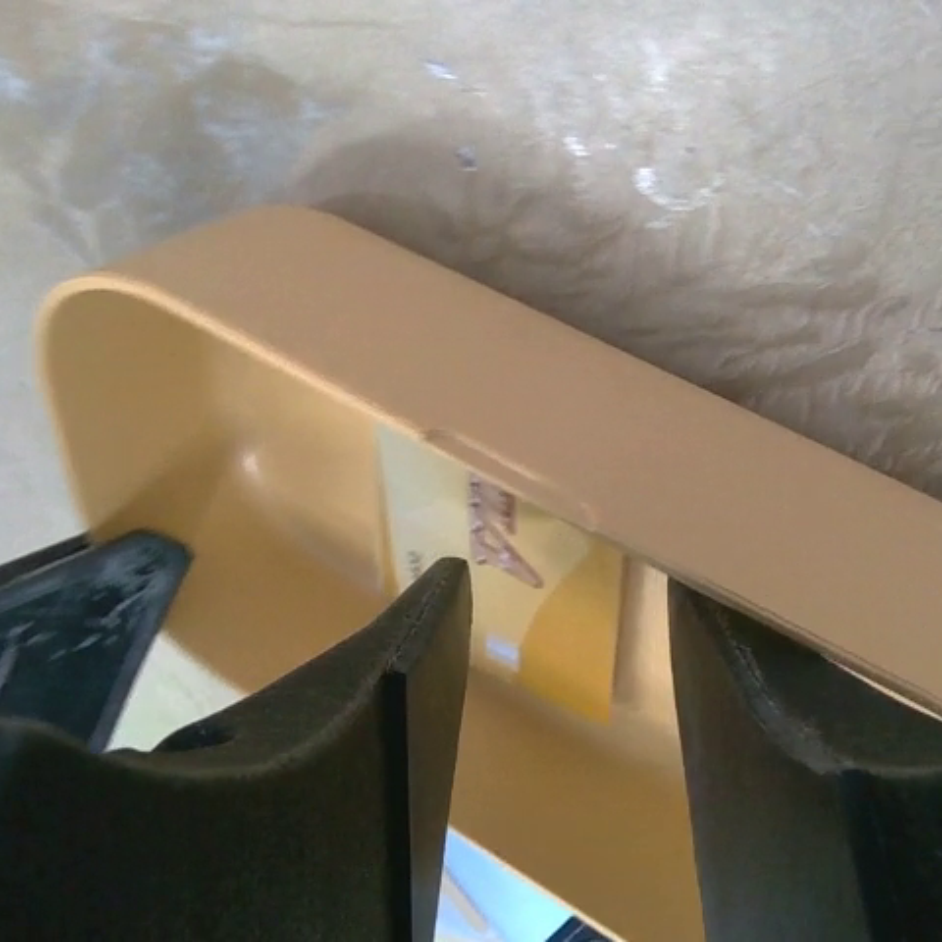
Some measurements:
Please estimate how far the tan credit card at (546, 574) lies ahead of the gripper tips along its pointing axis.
11mm

